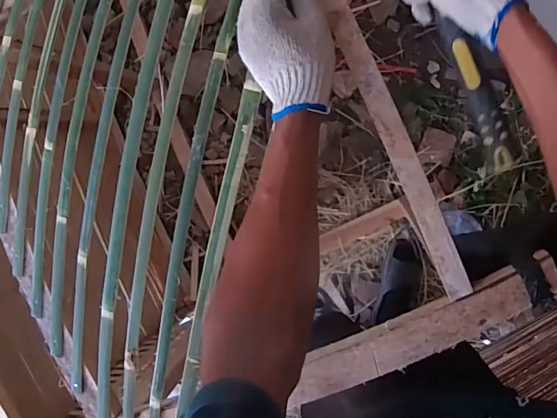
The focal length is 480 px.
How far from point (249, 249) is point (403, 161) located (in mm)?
189

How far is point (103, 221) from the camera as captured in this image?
1.331 meters

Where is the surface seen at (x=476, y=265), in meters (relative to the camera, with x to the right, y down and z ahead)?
(0.241, 0.073, 0.544)

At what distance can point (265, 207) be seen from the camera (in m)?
0.383

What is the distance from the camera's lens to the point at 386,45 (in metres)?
1.194

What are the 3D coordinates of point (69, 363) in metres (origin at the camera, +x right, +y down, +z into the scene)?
(-0.282, 0.210, 0.569)

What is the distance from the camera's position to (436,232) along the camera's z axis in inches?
18.31

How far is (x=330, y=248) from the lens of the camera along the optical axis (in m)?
1.267

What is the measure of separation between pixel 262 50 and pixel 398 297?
1018 millimetres

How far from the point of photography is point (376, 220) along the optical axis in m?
1.255

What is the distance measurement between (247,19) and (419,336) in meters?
0.368

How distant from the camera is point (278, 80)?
417 millimetres

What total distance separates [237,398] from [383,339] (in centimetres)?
25.7

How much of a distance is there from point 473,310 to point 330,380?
17.5cm

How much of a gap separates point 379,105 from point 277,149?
4.84 inches

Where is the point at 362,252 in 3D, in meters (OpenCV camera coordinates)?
(0.224, 0.117, 1.256)

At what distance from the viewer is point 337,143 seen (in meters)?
1.231

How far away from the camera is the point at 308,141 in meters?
0.415
